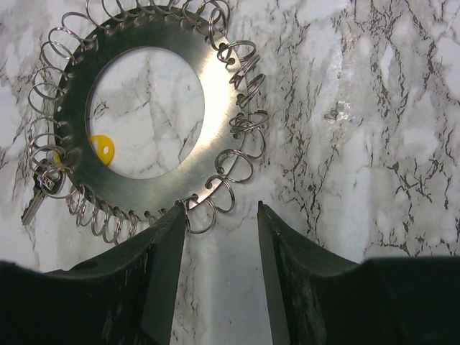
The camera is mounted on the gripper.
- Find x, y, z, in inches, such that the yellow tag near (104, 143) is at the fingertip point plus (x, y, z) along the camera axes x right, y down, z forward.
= (-3.2, -1.6, 1.7)
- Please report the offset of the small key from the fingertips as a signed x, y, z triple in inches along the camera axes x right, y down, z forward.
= (-4.9, -0.5, 2.1)
